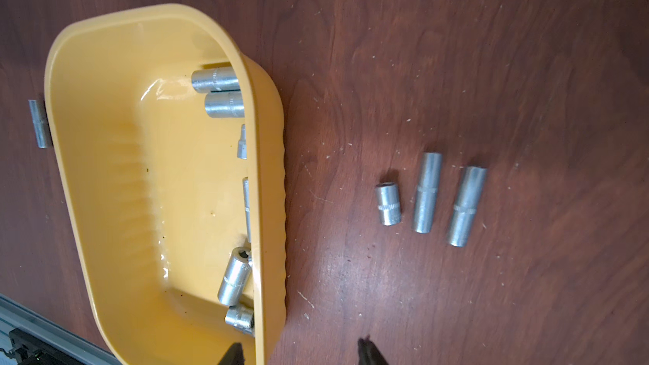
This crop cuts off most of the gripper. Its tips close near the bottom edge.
Which horizontal and vertical shift centers the end effector on the smaller socket at (387, 191) (centimetres)? 4.9 right; 2.6 up
What's the approach-axis offset to the smaller socket at (387, 191) from the fingertips (centimetres)? Digits only. 8.8
